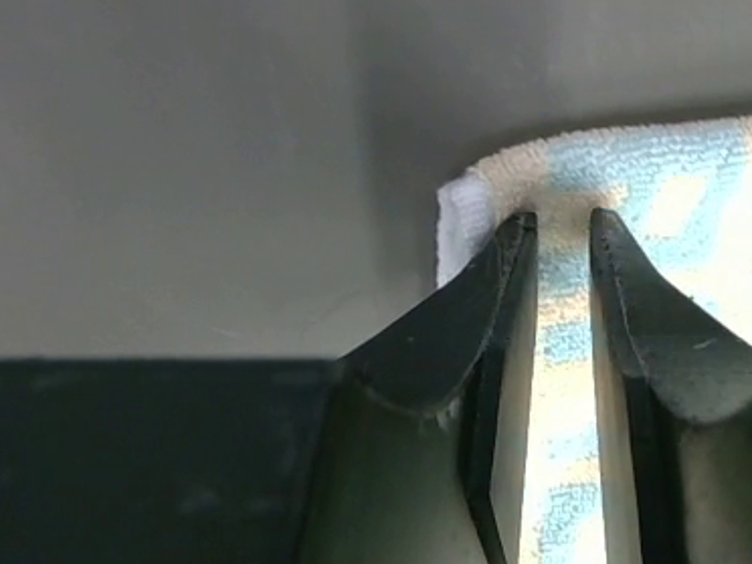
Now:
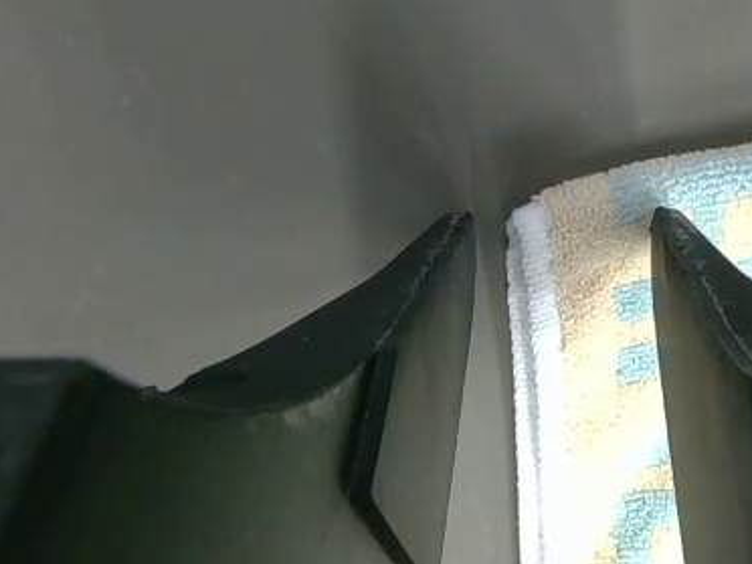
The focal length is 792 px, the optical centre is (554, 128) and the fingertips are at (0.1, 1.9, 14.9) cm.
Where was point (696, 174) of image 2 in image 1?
[638, 151]
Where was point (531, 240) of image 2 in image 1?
[465, 212]
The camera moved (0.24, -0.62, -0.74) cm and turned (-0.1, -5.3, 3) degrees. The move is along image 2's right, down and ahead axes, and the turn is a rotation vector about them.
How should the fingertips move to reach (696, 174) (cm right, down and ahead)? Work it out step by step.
In image 1: (638, 151)
Lens distortion: small
Without the rotation = (638, 151) rotated by (0.1, 5.3, -3) degrees = (714, 144)
Shift in y = 144 − 174 = -30 px
Pixels from centre = 144 − 128 = 16 px
Depth = (focal length × move down − pixels from centre × move ahead) / shift = (792 × (-0.62) − 16 × (-0.74)) / (-30) = (-491.04 − (-11.84)) / (-30) = -479.2 / (-30) = 16.0 cm
Right of the camera = (x − centre x) × depth / focal length = (696 − 554) × 16.0 / 792 = 2.9 cm
Down from the camera = (y − centre y) × depth / focal length = (174 − 128) × 16.0 / 792 = 0.9 cm
From the fingertips = (right, down, depth) − fingertips = (2.9, 0.9, 16.0) − (0.1, 1.9, 14.9) = (2.8, -1.0, 1.1) cm
Between the fingers? maybe
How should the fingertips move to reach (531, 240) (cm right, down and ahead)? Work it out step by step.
In image 1: (465, 212)
Lens distortion: small
Without the rotation = (465, 212) rotated by (0.1, 5.3, -3) degrees = (543, 213)
Shift in y = 213 − 240 = -27 px
Pixels from centre = 213 − 128 = 85 px
Depth = (focal length × move down − pixels from centre × move ahead) / shift = (792 × (-0.62) − 85 × (-0.74)) / (-27) = (-491.04 − (-62.9)) / (-27) = -428.14 / (-27) = 15.9 cm
Right of the camera = (x − centre x) × depth / focal length = (531 − 554) × 15.9 / 792 = -0.5 cm
Down from the camera = (y − centre y) × depth / focal length = (240 − 128) × 15.9 / 792 = 2.2 cm
From the fingertips = (right, down, depth) − fingertips = (-0.5, 2.2, 15.9) − (0.1, 1.9, 14.9) = (-0.6, 0.3, 1.0) cm
Between the fingers? yes
